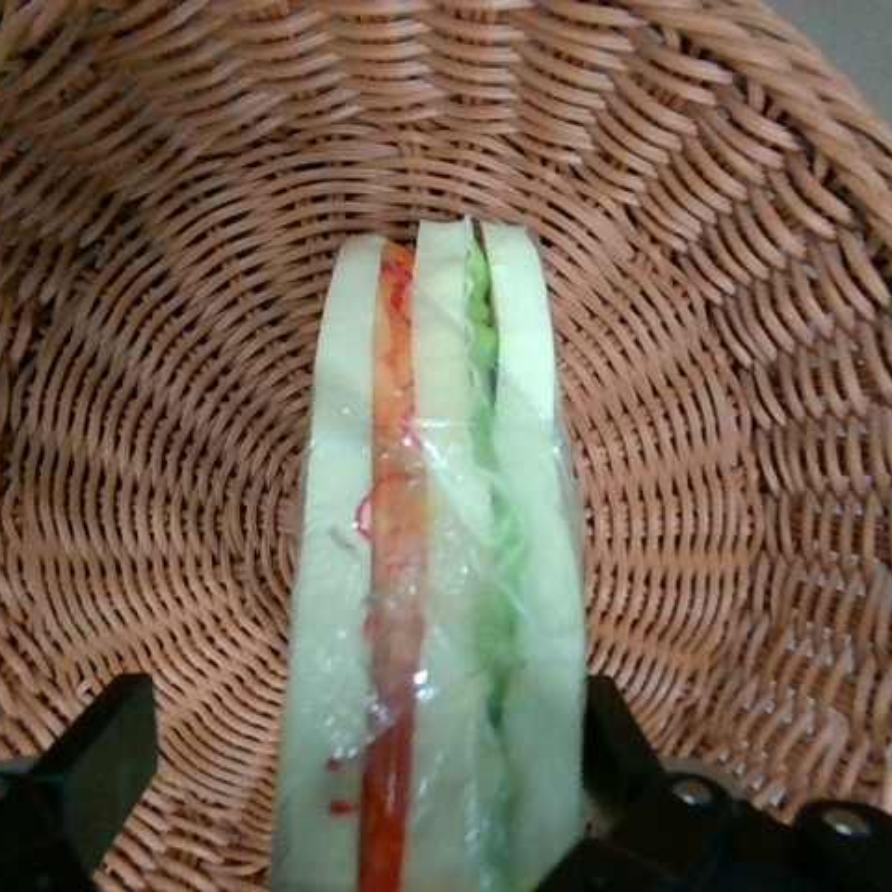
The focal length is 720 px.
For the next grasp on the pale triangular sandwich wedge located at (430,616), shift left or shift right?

right

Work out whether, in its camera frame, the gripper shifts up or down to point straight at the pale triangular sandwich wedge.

up

